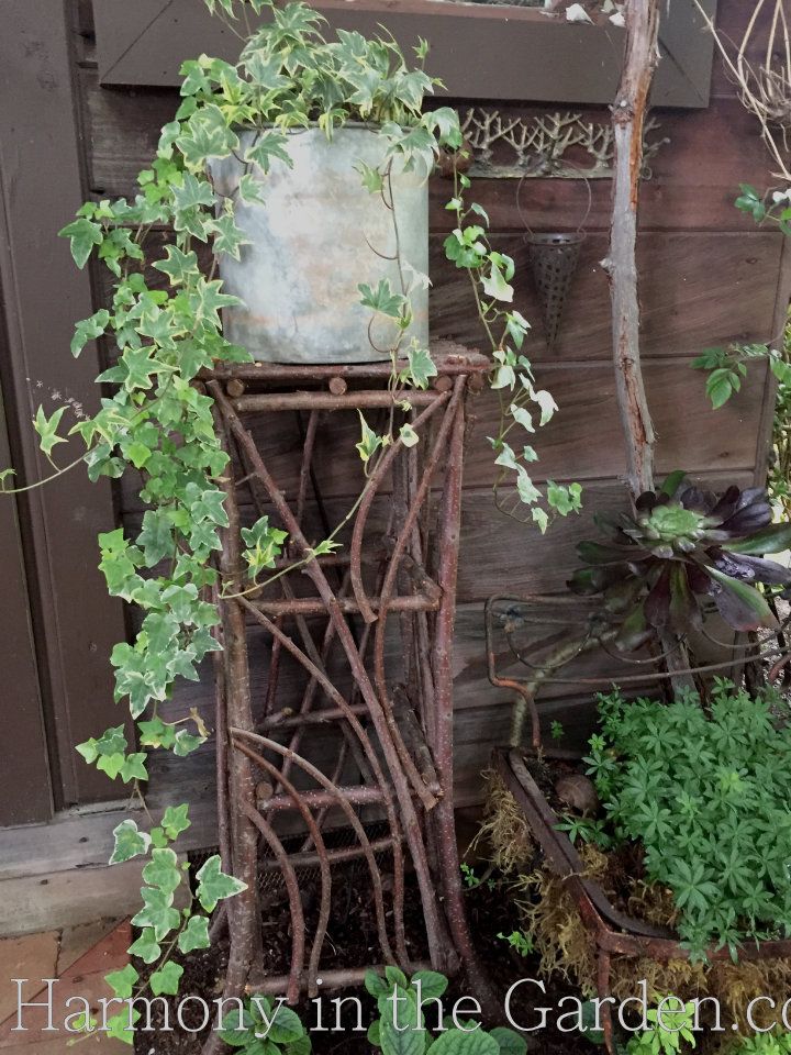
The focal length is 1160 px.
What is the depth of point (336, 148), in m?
1.281
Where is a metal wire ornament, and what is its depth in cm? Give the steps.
Position in the image: (554, 266)
Opposite edges: (523, 176), (549, 352)
Span in pixels = sqrt((549 - 523)**2 + (352 - 176)**2) = 178 px
Actual span ~ 24.8 cm
Depth = focal length * actual span / span in pixels = 1160 * 24.8 / 178 = 161.6 cm
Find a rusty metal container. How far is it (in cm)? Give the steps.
Position in the image: (322, 251)
Opposite edges: (304, 363), (337, 130)
Span in pixels = sqrt((337 - 304)**2 + (363 - 130)**2) = 235 px
Actual span ~ 26.5 cm
Depth = focal length * actual span / span in pixels = 1160 * 26.5 / 235 = 130.8 cm
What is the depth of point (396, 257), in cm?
132.3
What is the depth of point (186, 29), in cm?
147.0
